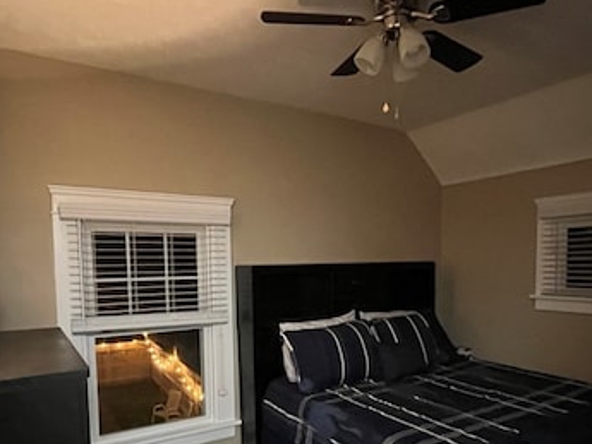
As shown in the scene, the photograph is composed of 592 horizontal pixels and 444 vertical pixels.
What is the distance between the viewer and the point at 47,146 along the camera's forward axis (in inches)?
98.1

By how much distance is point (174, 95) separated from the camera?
9.33ft

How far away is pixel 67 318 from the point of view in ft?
7.94

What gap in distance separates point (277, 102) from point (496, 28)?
1.43 metres

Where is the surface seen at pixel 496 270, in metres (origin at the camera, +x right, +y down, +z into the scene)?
(1.61, 0.40, 3.46)

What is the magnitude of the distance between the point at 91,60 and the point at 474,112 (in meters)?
2.40

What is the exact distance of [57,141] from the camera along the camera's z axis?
2.51m

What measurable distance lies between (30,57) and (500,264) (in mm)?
3307

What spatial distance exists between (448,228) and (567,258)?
3.37ft

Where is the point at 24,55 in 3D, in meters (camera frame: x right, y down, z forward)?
(-1.34, -0.80, 2.51)

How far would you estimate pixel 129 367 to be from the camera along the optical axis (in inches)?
105

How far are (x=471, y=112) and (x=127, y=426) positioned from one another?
10.0ft

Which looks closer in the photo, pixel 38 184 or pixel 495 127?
pixel 38 184

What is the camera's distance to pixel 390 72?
270 cm

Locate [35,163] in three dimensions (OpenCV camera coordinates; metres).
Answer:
(-1.32, -0.27, 2.46)

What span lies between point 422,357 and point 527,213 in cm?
146

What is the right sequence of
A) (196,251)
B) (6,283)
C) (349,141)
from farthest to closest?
1. (349,141)
2. (196,251)
3. (6,283)

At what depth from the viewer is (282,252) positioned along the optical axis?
3.08 metres

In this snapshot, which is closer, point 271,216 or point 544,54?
point 544,54

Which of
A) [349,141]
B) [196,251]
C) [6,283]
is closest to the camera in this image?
[6,283]

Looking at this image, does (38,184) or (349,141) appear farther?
(349,141)

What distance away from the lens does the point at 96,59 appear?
8.37 ft

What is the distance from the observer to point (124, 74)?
2.72 meters
